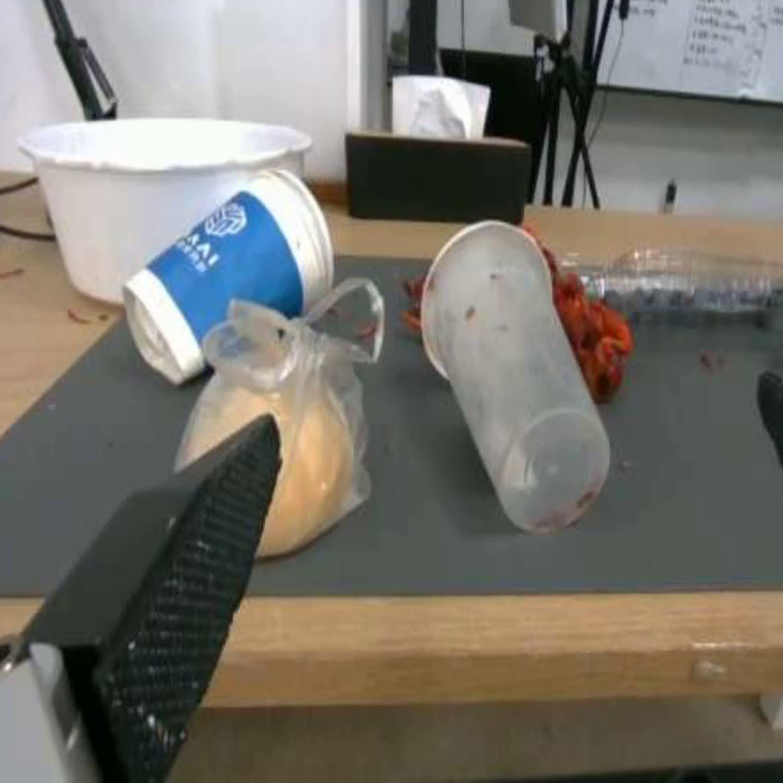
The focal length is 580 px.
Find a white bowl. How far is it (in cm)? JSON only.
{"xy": [125, 183], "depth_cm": 40.4}
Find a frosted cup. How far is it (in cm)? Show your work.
Position in the image: (496, 341)
Opposite edges: (457, 397), (573, 357)
Size in pixels = √((573 − 457)² + (397 − 357)²) = 123 px
Real size ≈ 6.4 cm
Depth = focal length × real size ÷ size in pixels = 580 × 6.4 ÷ 123 = 30.2 cm
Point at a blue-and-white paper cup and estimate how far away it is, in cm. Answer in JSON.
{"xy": [260, 248], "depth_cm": 39.2}
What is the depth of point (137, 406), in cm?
35.0
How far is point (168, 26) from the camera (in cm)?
73.3
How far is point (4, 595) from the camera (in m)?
0.234
